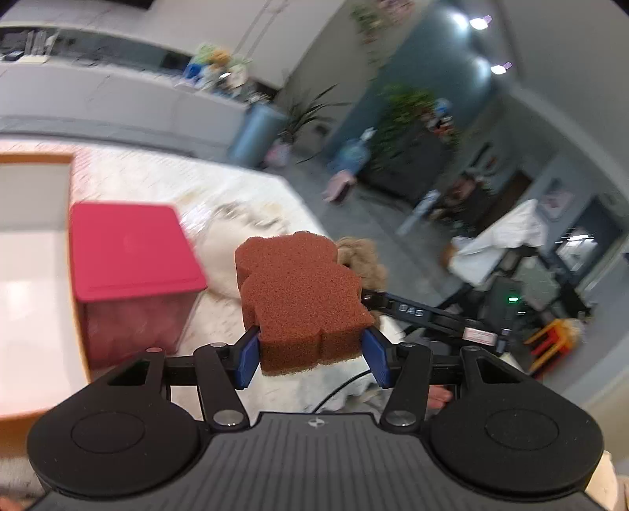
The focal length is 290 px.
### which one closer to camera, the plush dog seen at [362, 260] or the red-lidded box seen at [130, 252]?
The red-lidded box

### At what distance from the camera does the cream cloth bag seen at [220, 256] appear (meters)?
0.37 meters

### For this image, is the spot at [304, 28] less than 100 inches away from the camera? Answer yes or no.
Yes

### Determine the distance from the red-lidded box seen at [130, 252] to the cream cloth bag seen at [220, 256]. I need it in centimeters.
17 centimeters

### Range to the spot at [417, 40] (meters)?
2.07 meters

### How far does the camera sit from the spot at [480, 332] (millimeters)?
264 millimeters

